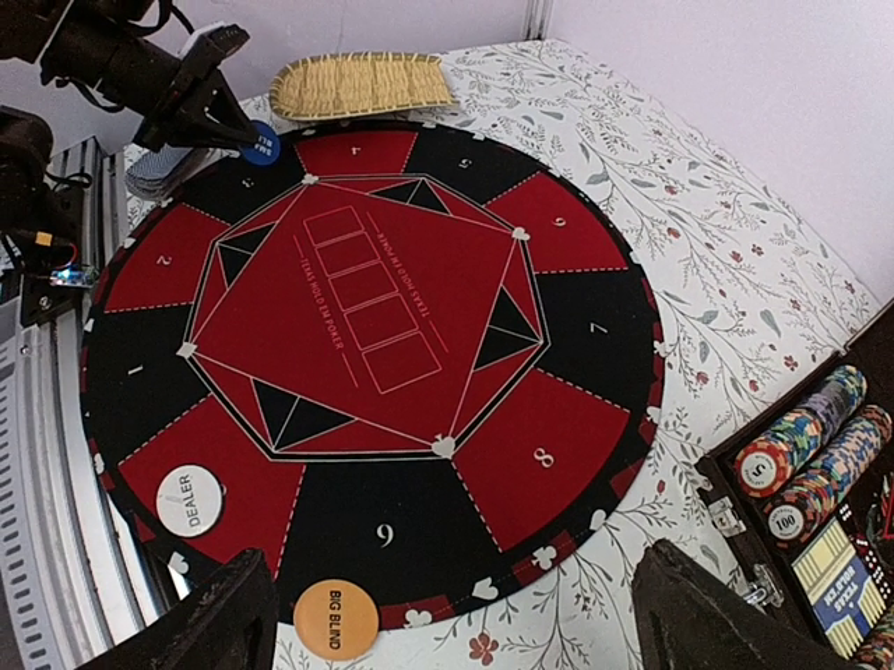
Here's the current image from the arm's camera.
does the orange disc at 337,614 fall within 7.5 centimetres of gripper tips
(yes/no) No
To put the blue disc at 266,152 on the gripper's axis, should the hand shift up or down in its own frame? Up
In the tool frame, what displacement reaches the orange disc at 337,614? Left by 6.4 centimetres; down by 15.3 centimetres; forward by 7.8 centimetres
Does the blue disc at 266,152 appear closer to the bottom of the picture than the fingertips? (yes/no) No
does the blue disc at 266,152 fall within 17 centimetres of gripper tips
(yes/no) No
